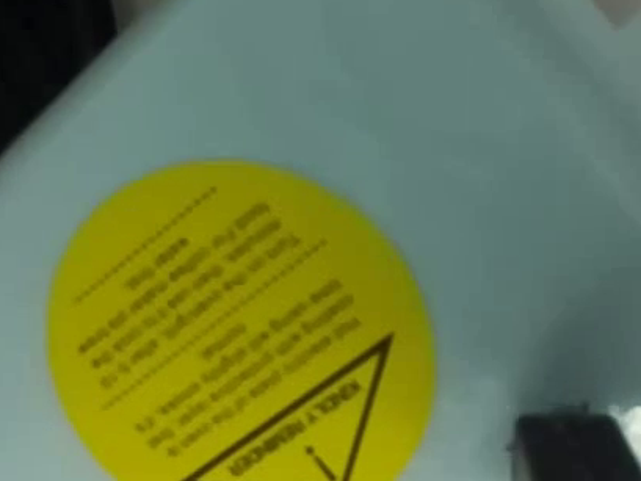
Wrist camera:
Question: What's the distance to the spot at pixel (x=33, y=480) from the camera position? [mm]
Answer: 200 millimetres

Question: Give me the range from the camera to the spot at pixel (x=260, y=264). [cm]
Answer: 18.0 centimetres

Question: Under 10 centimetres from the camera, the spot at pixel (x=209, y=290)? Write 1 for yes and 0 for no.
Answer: 0

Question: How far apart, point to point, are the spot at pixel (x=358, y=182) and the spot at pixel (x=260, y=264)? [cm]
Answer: 2.0 centimetres

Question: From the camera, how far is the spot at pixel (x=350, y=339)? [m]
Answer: 0.181 metres

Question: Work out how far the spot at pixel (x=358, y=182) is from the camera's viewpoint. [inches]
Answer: 6.9 inches

